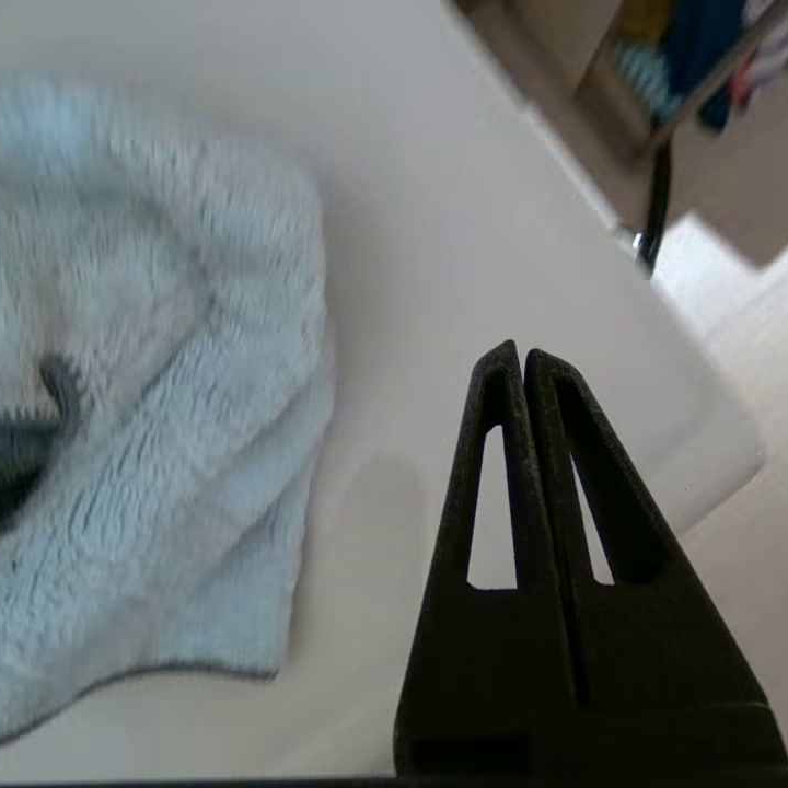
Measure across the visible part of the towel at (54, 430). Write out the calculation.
Actual size ≈ 16.6 cm
Endpoints: (24, 76), (78, 695)
Size in the image = √((78 − 24)² + (695 − 76)²) = 621 px
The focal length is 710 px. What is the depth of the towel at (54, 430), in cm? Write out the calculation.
Distance = focal length × actual size / size in the image = 710 × 16.6 / 621 = 19.0 cm
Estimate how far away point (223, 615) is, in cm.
21.1
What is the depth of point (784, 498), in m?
1.06
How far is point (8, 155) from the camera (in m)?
0.18
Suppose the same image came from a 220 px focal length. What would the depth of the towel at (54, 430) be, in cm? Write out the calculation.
Distance = focal length × actual size / size in the image = 220 × 16.6 / 621 = 5.9 cm
